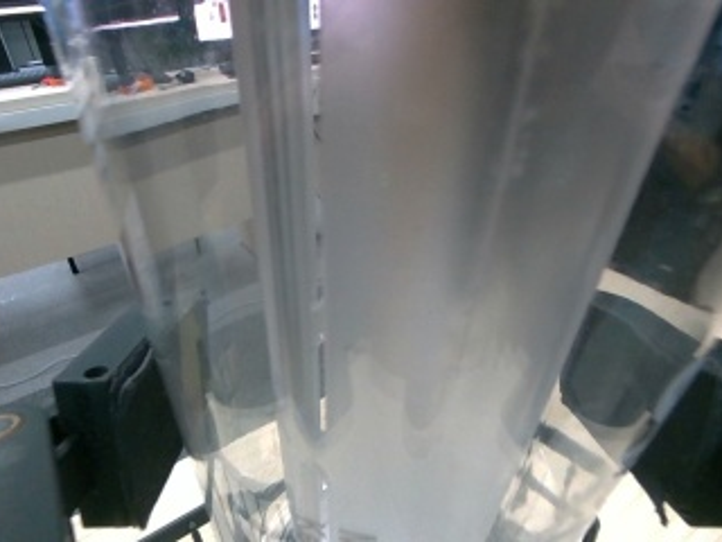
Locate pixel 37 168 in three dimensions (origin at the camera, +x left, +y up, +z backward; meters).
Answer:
(0.797, 0.253, -1.176)

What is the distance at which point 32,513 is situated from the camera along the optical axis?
0.047 meters

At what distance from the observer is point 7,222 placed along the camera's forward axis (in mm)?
1192

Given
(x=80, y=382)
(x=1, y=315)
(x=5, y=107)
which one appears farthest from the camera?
(x=1, y=315)

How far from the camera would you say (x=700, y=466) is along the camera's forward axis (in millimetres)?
70

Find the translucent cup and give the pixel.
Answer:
[434, 260]

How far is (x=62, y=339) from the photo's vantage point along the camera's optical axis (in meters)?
1.505

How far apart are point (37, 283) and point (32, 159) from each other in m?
0.820

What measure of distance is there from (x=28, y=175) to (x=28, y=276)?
0.853 meters

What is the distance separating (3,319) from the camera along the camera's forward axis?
5.276 feet

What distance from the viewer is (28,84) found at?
48.90 inches

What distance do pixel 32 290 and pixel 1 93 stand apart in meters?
0.846

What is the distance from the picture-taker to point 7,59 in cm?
203.0

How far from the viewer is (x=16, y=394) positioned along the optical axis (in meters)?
1.309

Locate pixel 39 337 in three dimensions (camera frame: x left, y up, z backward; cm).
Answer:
(102.5, -21.2, -152.3)

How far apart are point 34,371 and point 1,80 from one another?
80.3 cm

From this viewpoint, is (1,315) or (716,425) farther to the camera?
(1,315)

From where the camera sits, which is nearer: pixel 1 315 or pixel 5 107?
pixel 5 107
